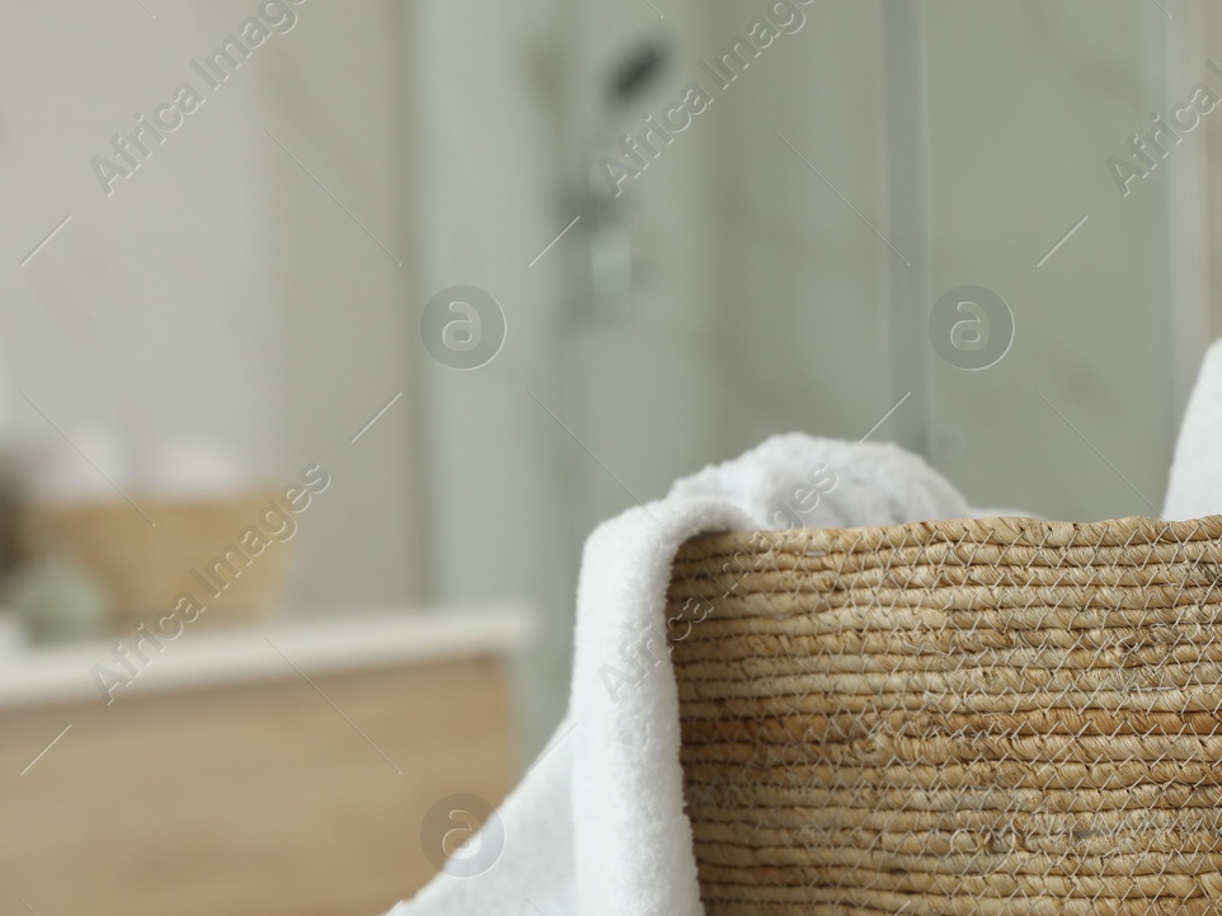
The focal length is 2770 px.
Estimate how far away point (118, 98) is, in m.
2.521
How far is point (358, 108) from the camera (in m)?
2.874
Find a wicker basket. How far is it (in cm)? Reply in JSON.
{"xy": [169, 554], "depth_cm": 234.0}
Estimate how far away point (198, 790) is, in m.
2.060
